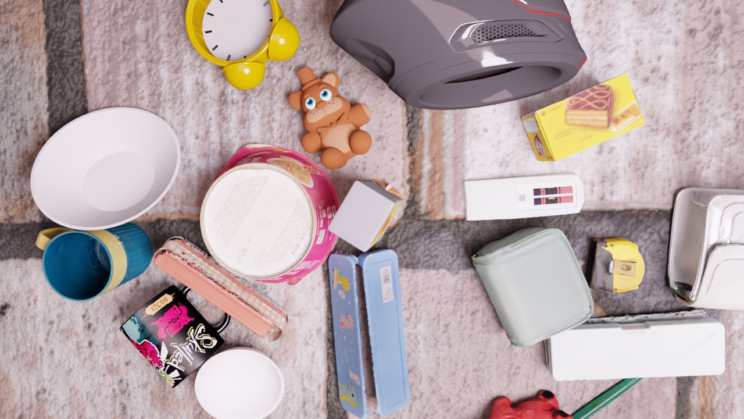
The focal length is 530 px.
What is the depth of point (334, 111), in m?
0.610
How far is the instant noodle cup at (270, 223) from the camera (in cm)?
65.2
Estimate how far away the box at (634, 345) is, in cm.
64.6
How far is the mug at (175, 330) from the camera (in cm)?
67.8
